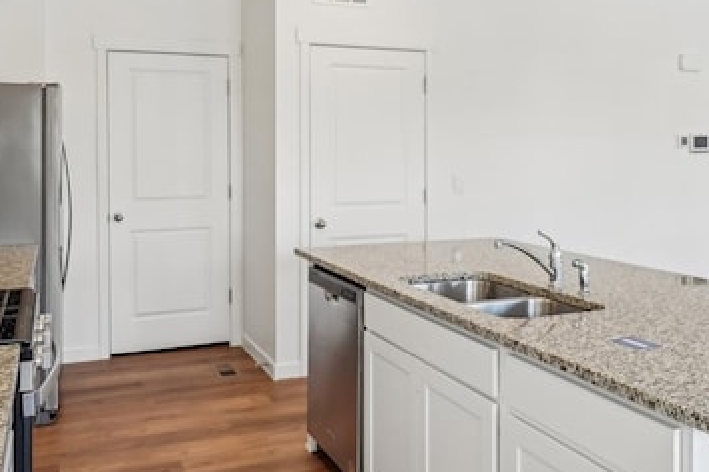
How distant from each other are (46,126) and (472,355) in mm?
2559

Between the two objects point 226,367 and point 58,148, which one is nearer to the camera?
point 58,148

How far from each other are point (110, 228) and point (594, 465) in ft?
12.5

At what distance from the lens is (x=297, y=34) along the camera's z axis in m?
4.25

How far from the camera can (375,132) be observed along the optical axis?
4553 millimetres

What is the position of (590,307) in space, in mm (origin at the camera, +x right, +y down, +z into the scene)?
(693, 207, 2160)

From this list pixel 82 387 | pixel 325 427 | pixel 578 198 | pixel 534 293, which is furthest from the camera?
pixel 578 198

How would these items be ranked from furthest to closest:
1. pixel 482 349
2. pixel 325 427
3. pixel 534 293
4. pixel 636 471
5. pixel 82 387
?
pixel 82 387 > pixel 325 427 > pixel 534 293 > pixel 482 349 > pixel 636 471

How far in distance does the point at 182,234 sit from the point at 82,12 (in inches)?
60.5

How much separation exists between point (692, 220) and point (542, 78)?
5.78 feet

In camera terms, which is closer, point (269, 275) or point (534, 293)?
point (534, 293)

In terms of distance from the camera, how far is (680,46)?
5456mm

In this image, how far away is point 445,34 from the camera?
15.3 feet

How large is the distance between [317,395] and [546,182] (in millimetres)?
2668

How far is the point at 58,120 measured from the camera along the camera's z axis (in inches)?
143

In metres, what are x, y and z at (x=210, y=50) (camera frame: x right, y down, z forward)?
(-0.96, -1.24, 4.82)

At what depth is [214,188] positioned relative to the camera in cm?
495

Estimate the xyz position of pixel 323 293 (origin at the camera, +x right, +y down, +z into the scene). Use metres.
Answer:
(-0.13, 0.23, 3.07)

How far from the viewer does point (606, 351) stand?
1.66 metres

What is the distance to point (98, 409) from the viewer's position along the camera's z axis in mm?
3893

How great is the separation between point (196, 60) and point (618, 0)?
3.07 m

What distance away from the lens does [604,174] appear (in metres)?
5.32
